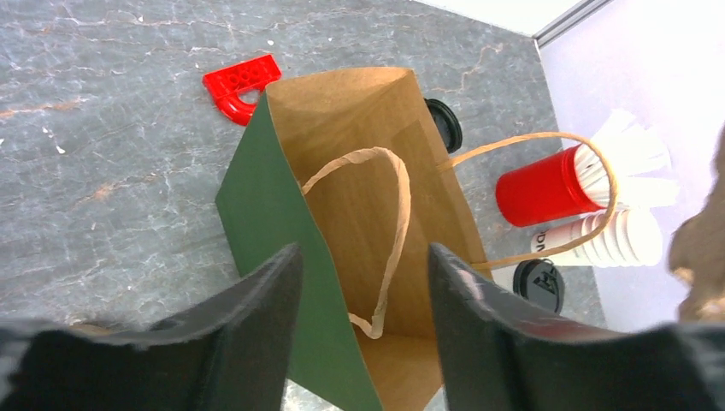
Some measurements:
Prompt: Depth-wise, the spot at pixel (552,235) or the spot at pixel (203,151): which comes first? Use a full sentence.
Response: Between the spot at pixel (203,151) and the spot at pixel (552,235), the nearer to the camera turns out to be the spot at pixel (203,151).

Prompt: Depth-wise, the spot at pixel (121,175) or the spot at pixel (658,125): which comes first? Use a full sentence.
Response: Between the spot at pixel (658,125) and the spot at pixel (121,175), the nearer to the camera turns out to be the spot at pixel (121,175).

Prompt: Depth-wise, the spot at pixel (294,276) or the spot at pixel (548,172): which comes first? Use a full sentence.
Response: Between the spot at pixel (548,172) and the spot at pixel (294,276), the nearer to the camera turns out to be the spot at pixel (294,276).

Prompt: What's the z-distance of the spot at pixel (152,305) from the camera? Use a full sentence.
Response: In camera coordinates, the spot at pixel (152,305) has a depth of 385 mm.

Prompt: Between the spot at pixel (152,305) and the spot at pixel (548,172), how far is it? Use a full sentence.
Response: Measured in 3D, the distance from the spot at pixel (548,172) to the spot at pixel (152,305) is 571 mm.

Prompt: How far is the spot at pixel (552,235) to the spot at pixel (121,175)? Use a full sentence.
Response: A straight line from the spot at pixel (552,235) to the spot at pixel (121,175) would be 648 mm long.

